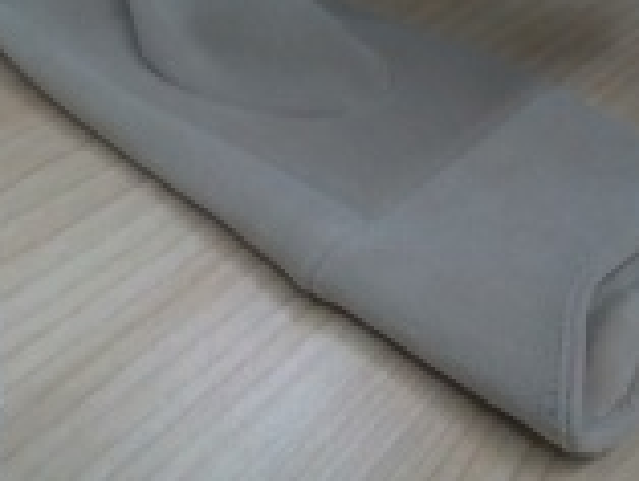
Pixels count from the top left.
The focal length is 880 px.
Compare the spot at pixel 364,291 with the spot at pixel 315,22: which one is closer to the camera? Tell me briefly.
I'd say the spot at pixel 364,291.
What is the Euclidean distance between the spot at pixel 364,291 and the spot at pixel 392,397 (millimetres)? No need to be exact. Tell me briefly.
Close to 21 mm.
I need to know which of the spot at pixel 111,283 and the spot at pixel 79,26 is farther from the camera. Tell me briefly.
The spot at pixel 79,26 is the farther one.
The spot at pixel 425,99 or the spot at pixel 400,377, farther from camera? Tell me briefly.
The spot at pixel 425,99 is further away.
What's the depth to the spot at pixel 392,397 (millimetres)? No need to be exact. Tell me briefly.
The depth is 154 mm.
